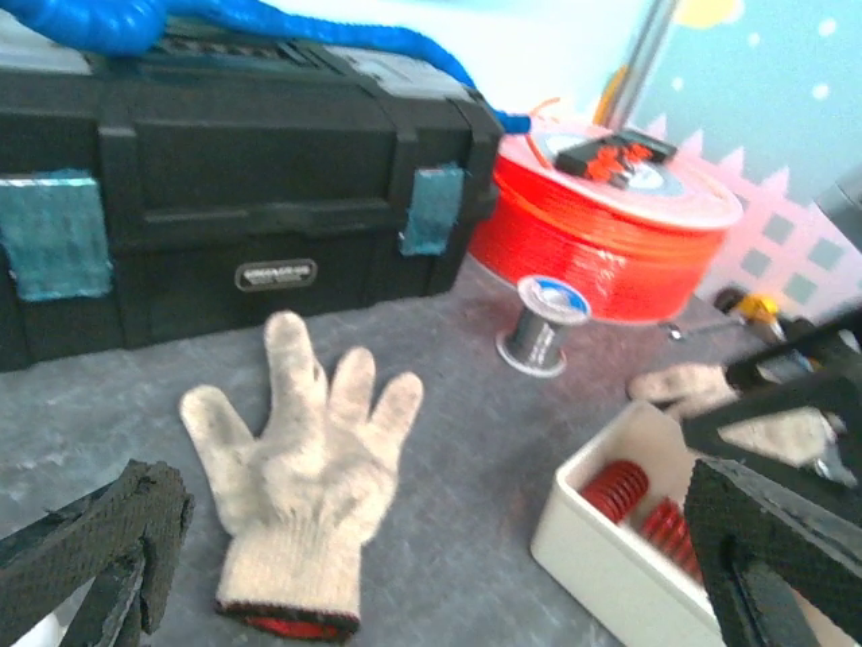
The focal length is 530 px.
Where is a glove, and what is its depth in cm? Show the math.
Pixel: (298, 471)
Edge pixels: (196, 448), (390, 503)
Size in the image = √((390 − 196)² + (503 − 448)²) = 202 px
Real size ≈ 12.4 cm
Depth = focal length × real size / size in the image = 530 × 12.4 / 202 = 32.5 cm
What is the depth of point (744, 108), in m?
0.648
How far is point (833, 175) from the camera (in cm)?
59.0
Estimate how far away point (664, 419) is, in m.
0.337
